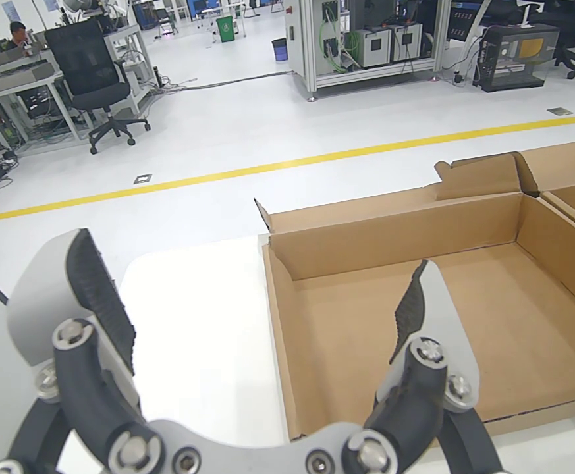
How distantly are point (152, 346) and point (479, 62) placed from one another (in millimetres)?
3290

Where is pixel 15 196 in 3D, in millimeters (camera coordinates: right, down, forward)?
(-2186, -333, 2260)

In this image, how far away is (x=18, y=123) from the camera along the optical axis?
10.071 feet

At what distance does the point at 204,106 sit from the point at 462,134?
2339mm

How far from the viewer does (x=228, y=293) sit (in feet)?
1.344

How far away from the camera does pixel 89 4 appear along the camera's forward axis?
2.763 meters

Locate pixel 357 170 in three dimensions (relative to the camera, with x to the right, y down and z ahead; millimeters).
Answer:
(420, -400, 1951)

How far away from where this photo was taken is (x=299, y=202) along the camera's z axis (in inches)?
69.74

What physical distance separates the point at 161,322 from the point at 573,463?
0.409m

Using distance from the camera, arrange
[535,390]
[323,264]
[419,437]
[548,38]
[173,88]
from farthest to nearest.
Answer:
[173,88]
[548,38]
[323,264]
[535,390]
[419,437]

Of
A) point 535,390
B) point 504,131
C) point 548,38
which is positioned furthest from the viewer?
point 548,38

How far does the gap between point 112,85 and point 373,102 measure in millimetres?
2286

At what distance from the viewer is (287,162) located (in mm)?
2123

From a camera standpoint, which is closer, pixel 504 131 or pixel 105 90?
pixel 504 131

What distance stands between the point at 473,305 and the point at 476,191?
7.92 inches

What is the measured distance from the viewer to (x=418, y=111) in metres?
2.477

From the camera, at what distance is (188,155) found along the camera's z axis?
2.382 metres

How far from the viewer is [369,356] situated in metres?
0.314

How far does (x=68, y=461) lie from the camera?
24.4 centimetres

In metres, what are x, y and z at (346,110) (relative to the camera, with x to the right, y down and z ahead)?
(0.483, -1.039, 2.653)

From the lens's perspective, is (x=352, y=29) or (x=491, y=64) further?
(x=352, y=29)

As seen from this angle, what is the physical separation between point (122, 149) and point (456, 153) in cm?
258.3

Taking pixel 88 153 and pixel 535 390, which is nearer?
pixel 535 390
